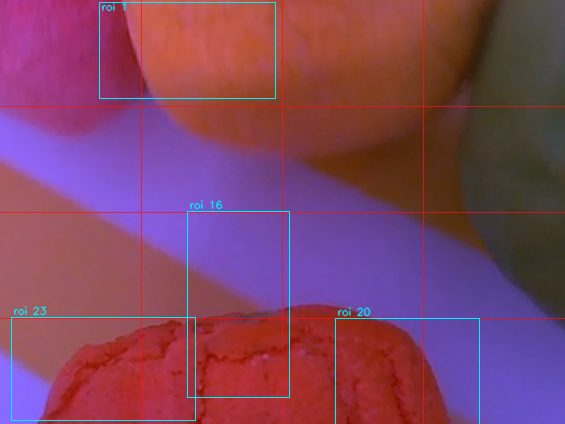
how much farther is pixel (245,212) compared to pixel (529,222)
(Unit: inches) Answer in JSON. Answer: {"estimate_in": 1.9}
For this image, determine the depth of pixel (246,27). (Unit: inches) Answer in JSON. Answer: {"estimate_in": 3.0}
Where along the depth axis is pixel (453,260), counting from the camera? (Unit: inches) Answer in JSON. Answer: {"estimate_in": 4.7}
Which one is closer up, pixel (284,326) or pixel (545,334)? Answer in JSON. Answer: {"estimate": "pixel (284,326)"}
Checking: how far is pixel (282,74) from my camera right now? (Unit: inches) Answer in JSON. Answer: {"estimate_in": 3.1}
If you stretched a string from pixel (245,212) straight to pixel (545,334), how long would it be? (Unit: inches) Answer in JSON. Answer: {"estimate_in": 2.4}
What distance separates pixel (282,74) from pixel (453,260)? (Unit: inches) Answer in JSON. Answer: {"estimate_in": 2.3}
